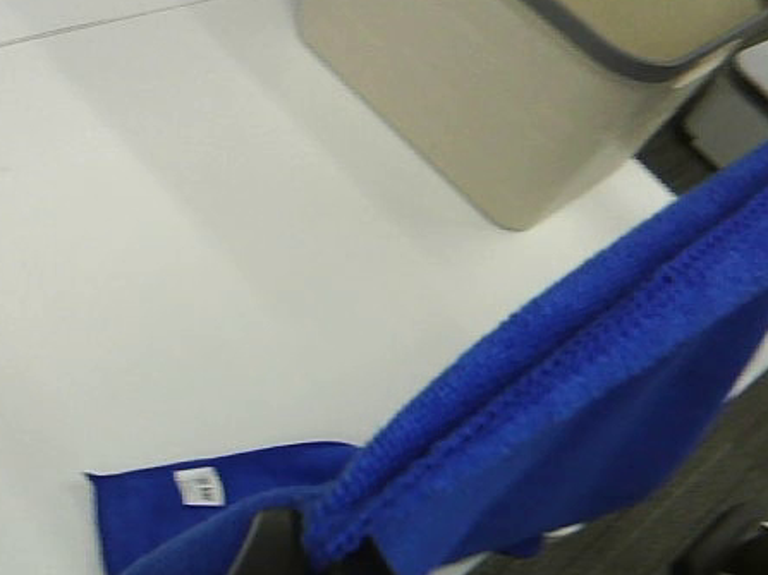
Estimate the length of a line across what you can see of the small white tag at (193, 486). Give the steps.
Physical size ≈ 2.9 cm
Edge pixels: (177, 486), (222, 486)
Apparent size = 222 − 177 = 45 px
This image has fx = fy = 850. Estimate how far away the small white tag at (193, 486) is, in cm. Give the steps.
Depth = focal length × physical size ÷ apparent size = 850 × 2.9 ÷ 45 = 54.8 cm
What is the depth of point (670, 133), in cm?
225.9
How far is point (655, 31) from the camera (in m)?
0.757
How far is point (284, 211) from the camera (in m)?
0.698
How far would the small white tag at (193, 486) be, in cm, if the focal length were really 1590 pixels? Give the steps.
Depth = focal length × physical size ÷ apparent size = 1590 × 2.9 ÷ 45 = 102.5 cm
